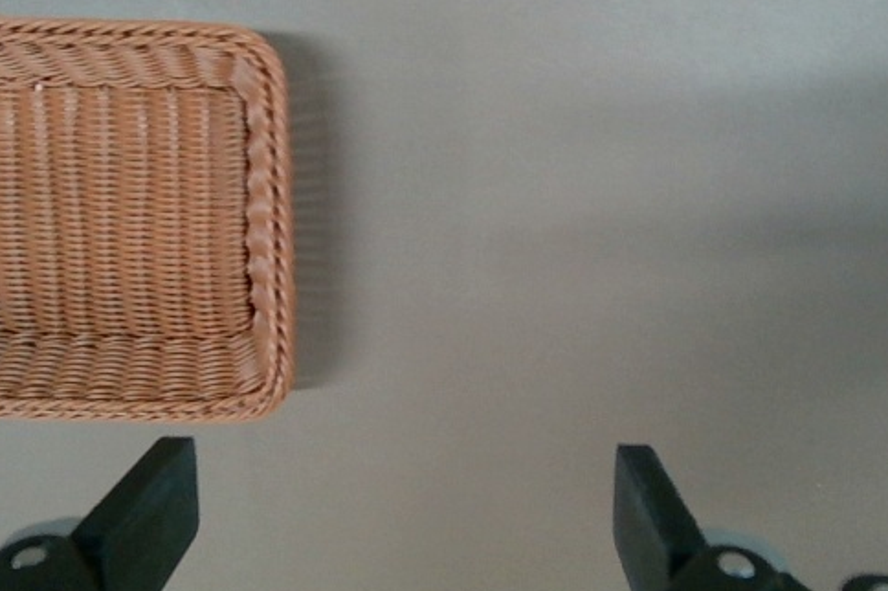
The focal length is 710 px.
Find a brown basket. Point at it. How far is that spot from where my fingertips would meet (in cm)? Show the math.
Where the fingertips would meet: pixel (407, 482), depth ≈ 16.4 cm
Brown basket: pixel (76, 182), depth ≈ 47.5 cm
Ahead = object depth - fingertip depth = 47.5 - 16.4 = 31.1 cm
Right of the fingertips ≈ -24.2 cm
Down from the fingertips ≈ -8.3 cm
Distance = √(ahead² + right² + down²) = √(31.1² + (-24.2)² + (-8.3)²) = 40.3 cm
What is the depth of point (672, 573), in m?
0.112
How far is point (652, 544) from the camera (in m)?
0.121
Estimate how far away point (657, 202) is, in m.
0.505
